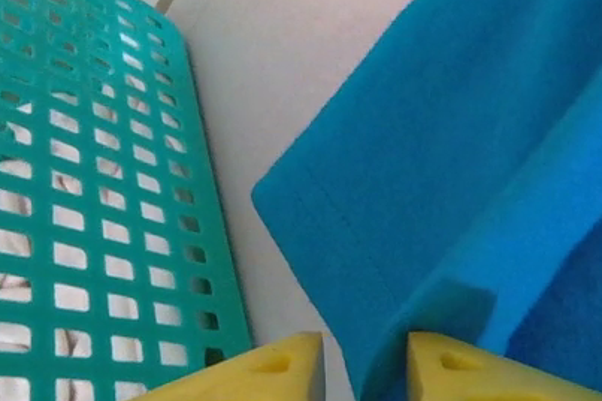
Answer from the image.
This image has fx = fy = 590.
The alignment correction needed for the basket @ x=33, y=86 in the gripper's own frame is 0.085 m left and 0.020 m up.
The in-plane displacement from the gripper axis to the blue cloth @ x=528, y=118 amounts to 0.029 m right and 0.031 m up.
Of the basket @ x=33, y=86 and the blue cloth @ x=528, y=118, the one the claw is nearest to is the blue cloth.
